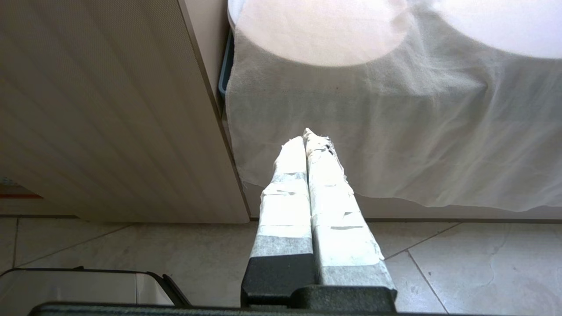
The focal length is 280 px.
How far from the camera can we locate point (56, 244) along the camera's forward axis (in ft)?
2.30

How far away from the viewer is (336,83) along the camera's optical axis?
1.040ft

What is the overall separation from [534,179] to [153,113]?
58.6 cm

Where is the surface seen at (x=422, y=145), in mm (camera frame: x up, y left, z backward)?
(21, -197, -389)

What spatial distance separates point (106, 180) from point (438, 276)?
717mm

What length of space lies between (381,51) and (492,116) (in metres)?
0.17

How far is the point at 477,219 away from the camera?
2.269 ft

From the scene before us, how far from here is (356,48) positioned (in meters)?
0.33

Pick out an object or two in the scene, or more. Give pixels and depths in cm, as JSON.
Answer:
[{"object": "tiled floor", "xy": [439, 272], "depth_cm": 63.2}, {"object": "white cloth", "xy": [373, 131], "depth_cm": 36.6}, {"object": "fluted door", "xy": [97, 113], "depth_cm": 33.3}]

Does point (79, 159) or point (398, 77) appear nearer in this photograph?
point (398, 77)

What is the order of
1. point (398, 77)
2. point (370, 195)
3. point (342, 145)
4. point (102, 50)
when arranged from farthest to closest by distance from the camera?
point (370, 195) > point (342, 145) > point (398, 77) > point (102, 50)

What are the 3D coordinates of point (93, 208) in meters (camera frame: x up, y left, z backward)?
(-0.104, 0.408, -0.604)

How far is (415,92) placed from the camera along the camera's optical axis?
32.4 centimetres

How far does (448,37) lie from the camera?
34.1cm

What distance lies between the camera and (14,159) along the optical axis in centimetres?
43.0

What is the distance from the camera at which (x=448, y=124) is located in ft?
1.17

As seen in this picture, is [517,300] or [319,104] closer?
[319,104]

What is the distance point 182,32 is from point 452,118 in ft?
1.07
